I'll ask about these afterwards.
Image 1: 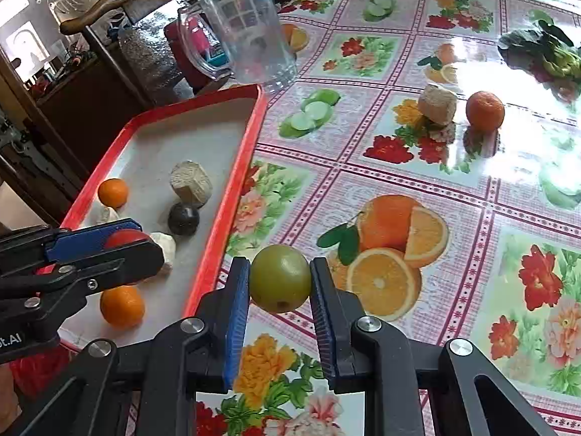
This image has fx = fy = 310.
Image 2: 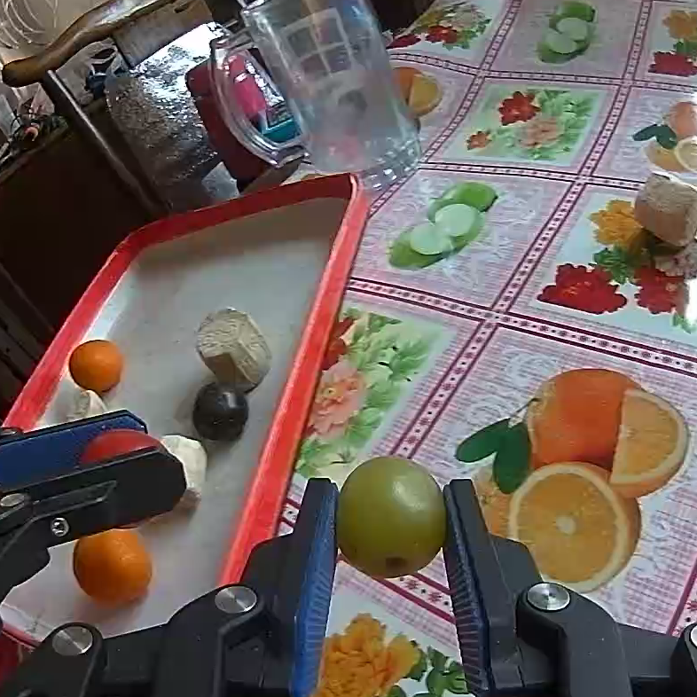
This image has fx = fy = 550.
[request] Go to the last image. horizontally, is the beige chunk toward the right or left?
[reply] left
